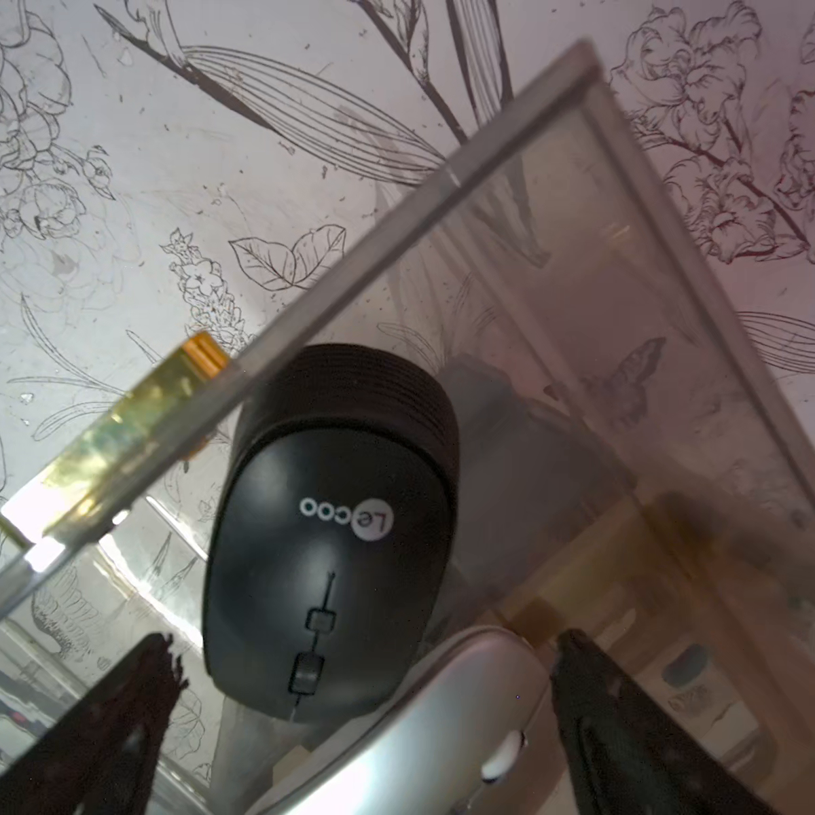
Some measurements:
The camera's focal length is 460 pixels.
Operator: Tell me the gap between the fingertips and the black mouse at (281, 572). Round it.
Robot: 1 inch from the fingertips.
